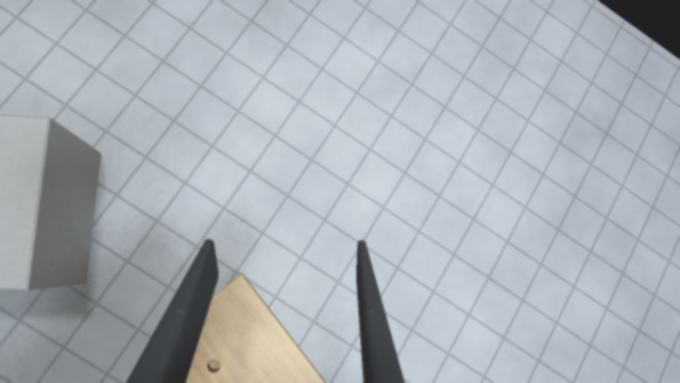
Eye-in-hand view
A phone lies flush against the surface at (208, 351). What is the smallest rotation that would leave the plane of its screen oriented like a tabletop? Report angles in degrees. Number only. 0
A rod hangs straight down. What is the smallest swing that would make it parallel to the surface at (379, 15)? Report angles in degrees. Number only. 90
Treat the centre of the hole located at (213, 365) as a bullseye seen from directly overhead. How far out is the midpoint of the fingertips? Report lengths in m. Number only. 0.06
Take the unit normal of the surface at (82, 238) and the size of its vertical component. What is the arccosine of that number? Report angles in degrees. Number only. 90
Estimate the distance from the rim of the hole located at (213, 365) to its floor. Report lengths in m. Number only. 0.01
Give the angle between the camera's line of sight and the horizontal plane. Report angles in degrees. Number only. 77
